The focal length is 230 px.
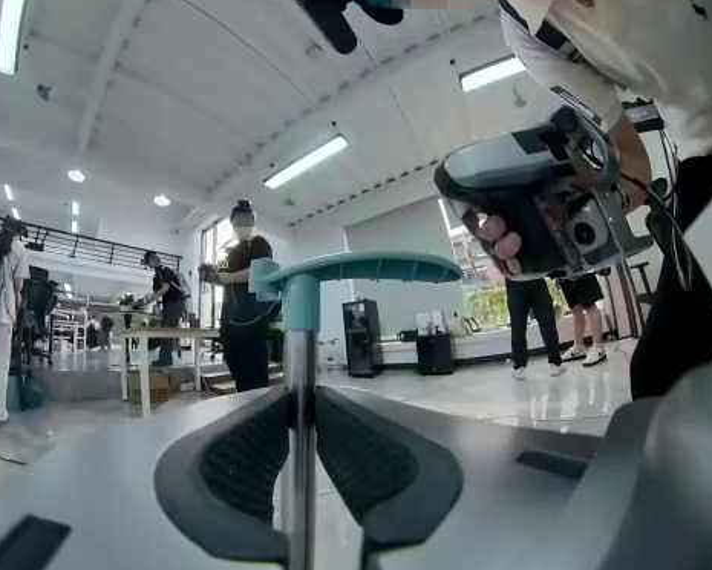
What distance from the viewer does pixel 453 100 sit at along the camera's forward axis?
2.278 m

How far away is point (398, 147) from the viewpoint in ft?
9.955

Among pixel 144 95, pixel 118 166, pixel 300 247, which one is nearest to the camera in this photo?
pixel 144 95

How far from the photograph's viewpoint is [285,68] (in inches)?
61.76

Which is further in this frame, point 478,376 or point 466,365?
point 466,365

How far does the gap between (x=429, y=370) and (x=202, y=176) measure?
4.149 meters

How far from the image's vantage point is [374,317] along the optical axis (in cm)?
352.6

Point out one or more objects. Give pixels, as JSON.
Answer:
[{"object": "teal handle", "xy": [365, 267]}, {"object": "thin metal shaft", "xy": [297, 498]}]

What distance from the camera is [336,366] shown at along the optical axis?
12.498 ft

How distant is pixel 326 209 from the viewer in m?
4.447

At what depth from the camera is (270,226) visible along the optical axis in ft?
13.991

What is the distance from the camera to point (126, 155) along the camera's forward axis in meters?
1.761

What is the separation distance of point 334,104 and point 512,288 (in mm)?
2566

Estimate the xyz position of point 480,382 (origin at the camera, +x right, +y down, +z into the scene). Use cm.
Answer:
(128.2, 97.4, 222.6)

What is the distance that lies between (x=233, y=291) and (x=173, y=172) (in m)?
2.535

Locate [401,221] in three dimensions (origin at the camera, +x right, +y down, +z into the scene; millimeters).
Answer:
(826, -1105, 4035)

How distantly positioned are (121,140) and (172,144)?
0.654 metres

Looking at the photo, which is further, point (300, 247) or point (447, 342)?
point (300, 247)
